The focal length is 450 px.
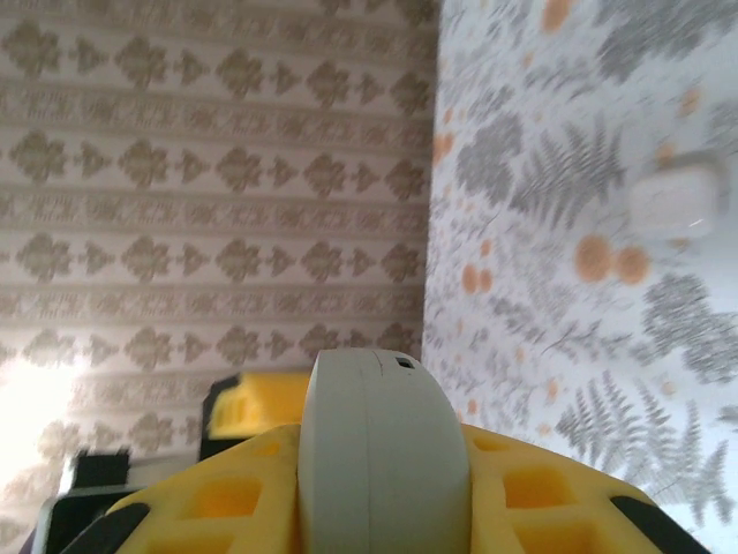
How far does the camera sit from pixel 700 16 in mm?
285

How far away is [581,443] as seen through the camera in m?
0.386

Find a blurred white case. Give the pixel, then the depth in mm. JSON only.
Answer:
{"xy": [680, 203], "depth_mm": 276}

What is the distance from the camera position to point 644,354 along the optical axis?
325 millimetres

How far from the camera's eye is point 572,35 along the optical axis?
39.7 cm

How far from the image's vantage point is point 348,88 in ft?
2.366

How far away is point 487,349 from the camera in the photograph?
540 mm

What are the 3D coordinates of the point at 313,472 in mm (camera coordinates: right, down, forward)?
(-9, 30, 68)

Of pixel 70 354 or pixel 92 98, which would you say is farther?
pixel 70 354

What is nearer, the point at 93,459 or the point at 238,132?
the point at 93,459

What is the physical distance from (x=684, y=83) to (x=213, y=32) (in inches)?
24.24

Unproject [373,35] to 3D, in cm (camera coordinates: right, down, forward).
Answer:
(0.1, -38.7, 71.8)

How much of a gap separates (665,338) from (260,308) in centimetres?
57.9

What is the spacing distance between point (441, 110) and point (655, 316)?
0.458 meters

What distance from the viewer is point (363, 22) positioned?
711mm

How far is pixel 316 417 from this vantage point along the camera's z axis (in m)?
0.074

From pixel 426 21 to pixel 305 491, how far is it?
812 millimetres

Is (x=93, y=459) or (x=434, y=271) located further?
(x=434, y=271)
